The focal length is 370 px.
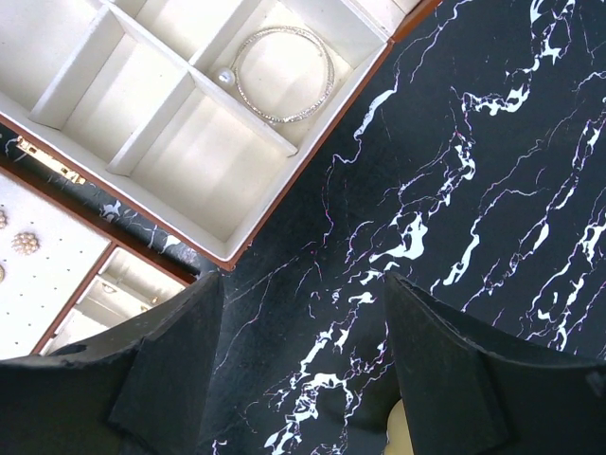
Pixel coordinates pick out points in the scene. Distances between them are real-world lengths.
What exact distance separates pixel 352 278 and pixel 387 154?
104 mm

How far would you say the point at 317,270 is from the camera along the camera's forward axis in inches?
11.76

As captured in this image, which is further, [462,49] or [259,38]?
[462,49]

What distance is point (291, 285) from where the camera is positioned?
11.65 inches

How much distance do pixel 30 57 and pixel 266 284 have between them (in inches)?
8.53

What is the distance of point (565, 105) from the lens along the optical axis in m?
0.324

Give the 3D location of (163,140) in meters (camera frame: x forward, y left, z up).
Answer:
(0.254, 0.099, 0.062)

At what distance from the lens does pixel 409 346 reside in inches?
4.35

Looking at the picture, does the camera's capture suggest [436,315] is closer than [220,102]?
Yes

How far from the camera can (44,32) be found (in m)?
0.232

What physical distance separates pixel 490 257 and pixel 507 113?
125mm

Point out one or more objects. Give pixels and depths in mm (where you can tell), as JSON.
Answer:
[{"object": "pale bangle", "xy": [281, 75]}, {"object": "pearl", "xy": [224, 77], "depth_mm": 247}]

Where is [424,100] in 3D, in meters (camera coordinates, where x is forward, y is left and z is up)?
(0.296, -0.094, 0.105)

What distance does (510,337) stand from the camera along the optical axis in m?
0.083

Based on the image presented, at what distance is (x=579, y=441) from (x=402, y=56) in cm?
29.3

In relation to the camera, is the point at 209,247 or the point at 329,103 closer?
the point at 209,247

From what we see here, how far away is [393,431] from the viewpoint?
1.044ft

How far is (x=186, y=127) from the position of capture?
256mm
